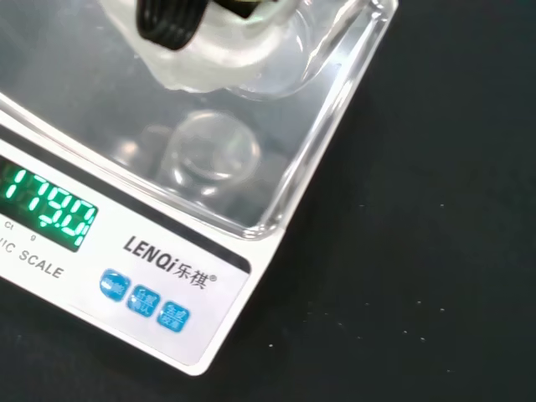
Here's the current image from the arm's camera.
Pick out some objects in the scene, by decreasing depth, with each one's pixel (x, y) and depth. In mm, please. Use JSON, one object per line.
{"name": "clear plastic tray", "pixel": [236, 160], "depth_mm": 244}
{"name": "white digital scale", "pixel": [150, 213], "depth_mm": 242}

